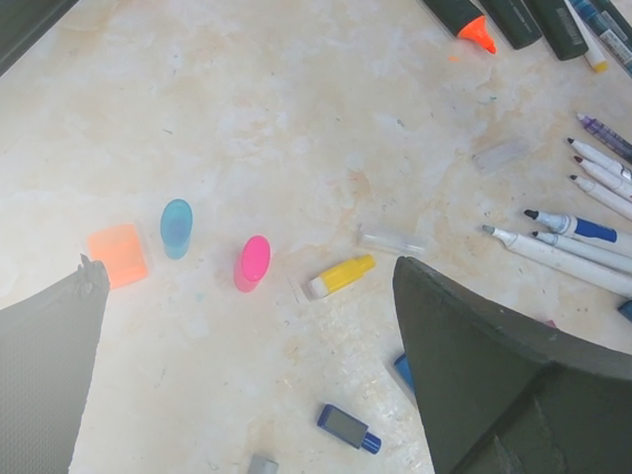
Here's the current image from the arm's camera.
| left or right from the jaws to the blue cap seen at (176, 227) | left |
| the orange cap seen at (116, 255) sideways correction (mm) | 75 left |
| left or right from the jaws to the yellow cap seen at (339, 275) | right |
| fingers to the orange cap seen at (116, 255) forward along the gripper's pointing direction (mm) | 67 |
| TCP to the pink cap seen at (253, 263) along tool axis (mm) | 58 |
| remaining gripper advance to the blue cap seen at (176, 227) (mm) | 73 |
